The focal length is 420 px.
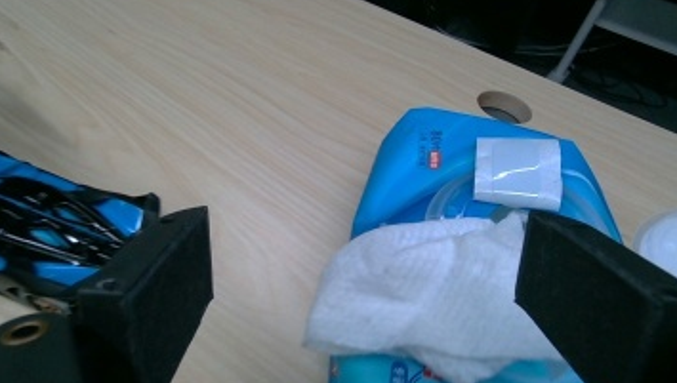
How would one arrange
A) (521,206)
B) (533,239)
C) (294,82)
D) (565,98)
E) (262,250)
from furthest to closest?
1. (565,98)
2. (294,82)
3. (262,250)
4. (521,206)
5. (533,239)

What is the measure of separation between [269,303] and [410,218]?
0.088m

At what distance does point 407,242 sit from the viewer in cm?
15.9

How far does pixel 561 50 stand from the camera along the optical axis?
6.185 ft

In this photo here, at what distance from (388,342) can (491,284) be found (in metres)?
0.040

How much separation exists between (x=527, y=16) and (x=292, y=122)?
5.333ft

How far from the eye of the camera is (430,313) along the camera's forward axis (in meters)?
0.142

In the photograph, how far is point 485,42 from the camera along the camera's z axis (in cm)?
181.5

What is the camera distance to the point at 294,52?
395mm

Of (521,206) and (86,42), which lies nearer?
(521,206)

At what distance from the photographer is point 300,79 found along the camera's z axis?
1.199 feet

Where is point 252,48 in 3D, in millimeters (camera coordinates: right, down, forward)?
(-81, -135, 391)

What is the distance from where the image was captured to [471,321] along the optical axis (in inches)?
5.47

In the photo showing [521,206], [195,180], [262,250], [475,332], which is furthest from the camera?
[195,180]

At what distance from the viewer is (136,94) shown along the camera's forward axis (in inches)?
12.67

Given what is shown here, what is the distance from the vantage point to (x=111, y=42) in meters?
0.368

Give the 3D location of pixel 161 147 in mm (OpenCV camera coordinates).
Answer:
(-124, -31, 285)

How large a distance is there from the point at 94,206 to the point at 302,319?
0.122 metres

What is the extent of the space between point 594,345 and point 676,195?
329mm

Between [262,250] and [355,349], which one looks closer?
[355,349]

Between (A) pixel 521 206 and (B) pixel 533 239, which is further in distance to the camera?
(A) pixel 521 206

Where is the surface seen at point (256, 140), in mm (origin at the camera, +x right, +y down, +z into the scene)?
(-60, -38, 303)

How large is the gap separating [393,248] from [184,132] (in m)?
0.205
